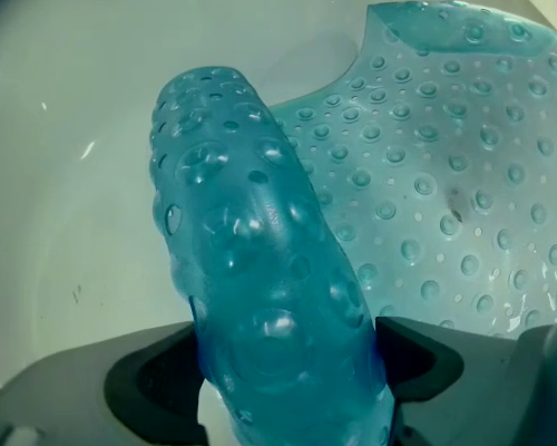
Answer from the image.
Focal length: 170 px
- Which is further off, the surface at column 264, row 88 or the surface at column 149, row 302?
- The surface at column 149, row 302.
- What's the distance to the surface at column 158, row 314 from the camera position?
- About 250 mm.
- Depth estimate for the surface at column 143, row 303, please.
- About 251 mm.
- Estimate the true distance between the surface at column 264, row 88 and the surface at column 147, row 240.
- About 307 mm.
